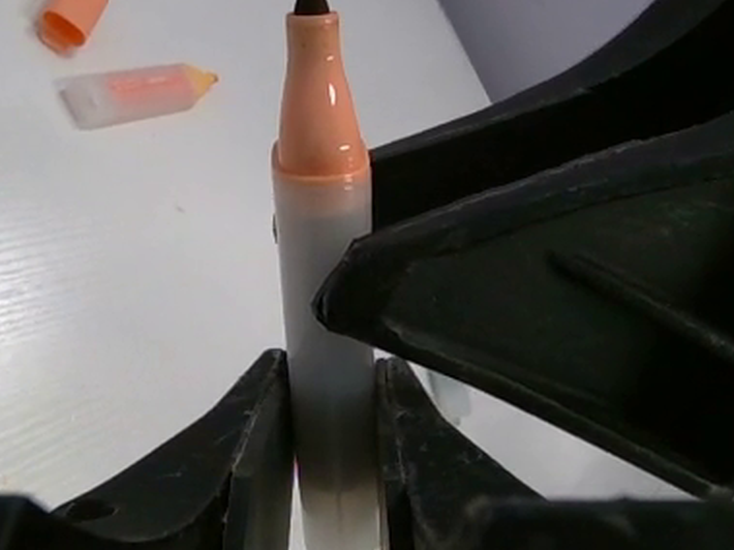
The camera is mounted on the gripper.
Which is further off, the spot at pixel (310, 456) or the spot at pixel (99, 262)? Answer in a sentence.
It would be the spot at pixel (99, 262).

What distance is the spot at pixel (595, 184) from the camera at? Tell me briefly.
Approximately 11.1 cm.

Work out how far the spot at pixel (434, 454) is from the camera's viewpoint. Tell me briefly.
Roughly 9.2 cm from the viewpoint.

Depth reading at the spot at pixel (152, 150)? Tell me briefly.
Estimated at 40.3 cm.

Work out whether the spot at pixel (525, 337) or the spot at pixel (272, 76) is the more distant one. Answer in a sentence.
The spot at pixel (272, 76), it's more distant.

Can you measure the spot at pixel (434, 454) to the spot at pixel (525, 337)? Answer in a sentence.
It's about 3.1 cm.

What's the distance between the spot at pixel (99, 262) and the spot at pixel (272, 76)? Answer in a sentence.
I get 20.8 cm.

